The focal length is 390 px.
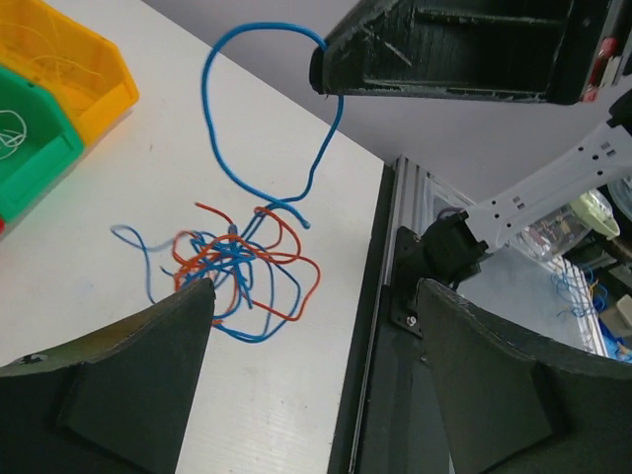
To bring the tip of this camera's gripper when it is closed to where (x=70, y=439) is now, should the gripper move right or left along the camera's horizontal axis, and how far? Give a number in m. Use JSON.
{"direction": "left", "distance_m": 0.041}

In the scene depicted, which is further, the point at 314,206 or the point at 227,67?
the point at 227,67

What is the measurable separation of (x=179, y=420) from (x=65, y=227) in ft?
1.199

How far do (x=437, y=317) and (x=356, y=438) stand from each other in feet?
1.250

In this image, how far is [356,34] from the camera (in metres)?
0.117

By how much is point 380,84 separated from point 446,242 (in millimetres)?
445

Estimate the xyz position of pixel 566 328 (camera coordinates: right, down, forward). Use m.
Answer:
(0.523, 0.179, 0.809)

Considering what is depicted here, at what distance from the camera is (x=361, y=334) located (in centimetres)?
53.1

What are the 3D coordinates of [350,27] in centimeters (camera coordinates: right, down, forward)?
(1.0, -6.6, 11.7)

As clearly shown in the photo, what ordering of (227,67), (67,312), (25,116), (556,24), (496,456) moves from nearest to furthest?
(496,456) → (556,24) → (67,312) → (25,116) → (227,67)

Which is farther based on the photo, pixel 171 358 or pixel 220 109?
pixel 220 109

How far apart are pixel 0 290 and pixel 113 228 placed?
0.380 ft

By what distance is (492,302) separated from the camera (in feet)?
2.359

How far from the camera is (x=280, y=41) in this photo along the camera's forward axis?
2.286 feet

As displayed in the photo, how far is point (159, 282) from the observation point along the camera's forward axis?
420 mm

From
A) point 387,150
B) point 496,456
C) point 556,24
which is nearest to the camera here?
point 496,456

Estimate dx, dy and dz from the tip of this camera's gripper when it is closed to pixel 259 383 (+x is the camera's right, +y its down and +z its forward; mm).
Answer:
(-62, 135, 270)

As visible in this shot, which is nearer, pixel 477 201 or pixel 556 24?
pixel 556 24

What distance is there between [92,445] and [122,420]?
11 millimetres

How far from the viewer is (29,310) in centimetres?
34.5

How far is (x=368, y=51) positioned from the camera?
11.9cm

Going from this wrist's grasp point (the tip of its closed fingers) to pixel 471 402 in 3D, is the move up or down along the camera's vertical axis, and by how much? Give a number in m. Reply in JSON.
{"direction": "down", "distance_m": 0.023}

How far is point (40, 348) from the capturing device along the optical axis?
33.5cm

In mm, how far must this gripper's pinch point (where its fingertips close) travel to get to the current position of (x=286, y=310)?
344

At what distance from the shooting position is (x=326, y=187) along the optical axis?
64.8 centimetres

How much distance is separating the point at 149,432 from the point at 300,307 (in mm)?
406

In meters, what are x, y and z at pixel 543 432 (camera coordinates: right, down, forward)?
(0.039, 0.033, 0.067)
